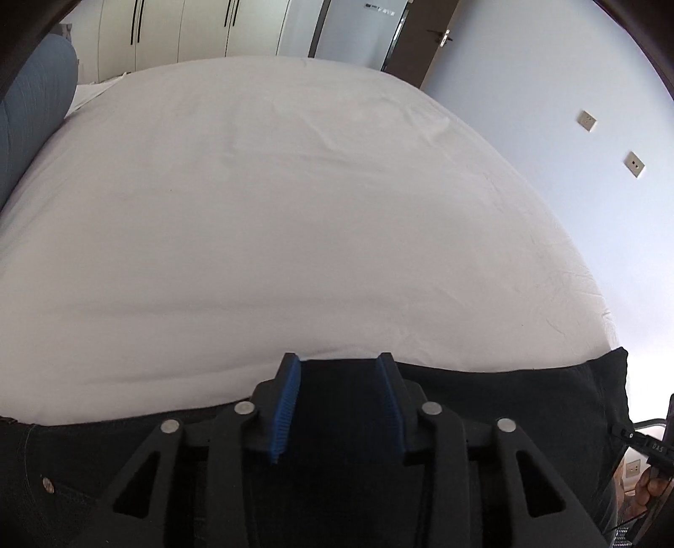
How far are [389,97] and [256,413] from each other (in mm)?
776

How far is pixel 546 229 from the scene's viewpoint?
0.37 meters

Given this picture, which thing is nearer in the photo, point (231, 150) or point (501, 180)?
point (231, 150)

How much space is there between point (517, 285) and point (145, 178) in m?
0.47

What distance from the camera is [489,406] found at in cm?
16.5

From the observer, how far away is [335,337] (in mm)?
187

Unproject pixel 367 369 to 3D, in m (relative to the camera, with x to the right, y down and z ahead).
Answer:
(0.021, 0.053, 0.163)

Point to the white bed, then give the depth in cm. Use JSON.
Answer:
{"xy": [274, 210], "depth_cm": 23.7}

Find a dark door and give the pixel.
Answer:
(426, 38)

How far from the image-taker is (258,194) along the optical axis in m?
0.24

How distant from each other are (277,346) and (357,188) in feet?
0.66

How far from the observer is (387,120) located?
442 mm

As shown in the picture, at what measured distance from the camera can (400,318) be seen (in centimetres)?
20.8

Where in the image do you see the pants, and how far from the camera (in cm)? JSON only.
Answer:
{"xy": [505, 404], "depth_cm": 16.6}

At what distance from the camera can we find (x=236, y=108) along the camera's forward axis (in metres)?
0.35

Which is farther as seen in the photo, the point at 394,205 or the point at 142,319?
the point at 394,205

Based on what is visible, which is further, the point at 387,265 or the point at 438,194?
the point at 438,194

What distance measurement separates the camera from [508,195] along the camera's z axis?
395 mm

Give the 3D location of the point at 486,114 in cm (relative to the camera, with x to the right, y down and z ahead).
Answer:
(104.2, -120.2, 124.7)

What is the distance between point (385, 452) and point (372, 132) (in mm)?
449
